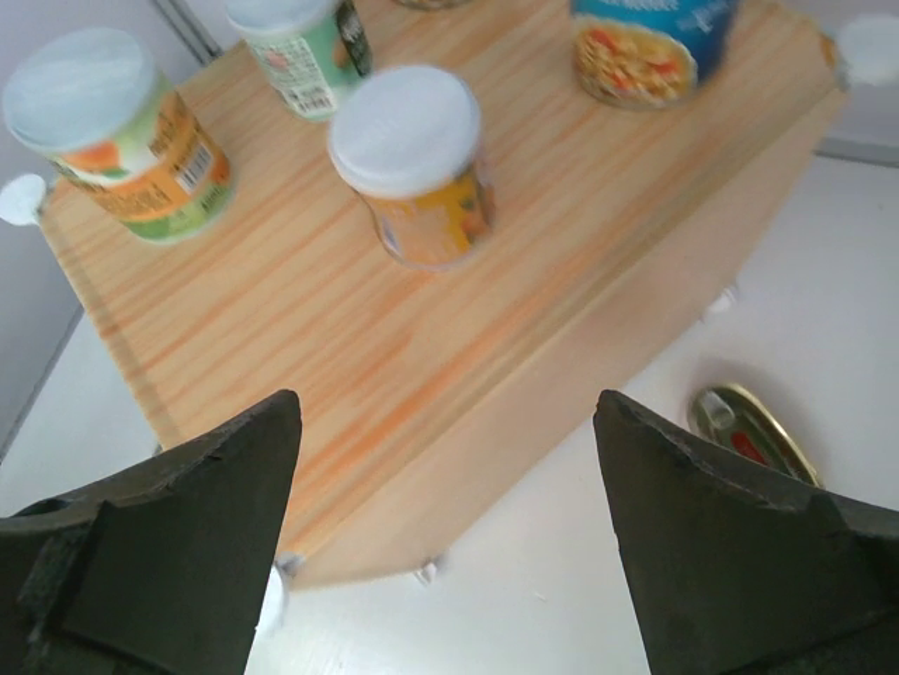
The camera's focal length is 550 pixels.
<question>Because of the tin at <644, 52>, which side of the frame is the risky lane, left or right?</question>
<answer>right</answer>
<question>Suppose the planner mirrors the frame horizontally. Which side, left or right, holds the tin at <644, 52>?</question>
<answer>left</answer>
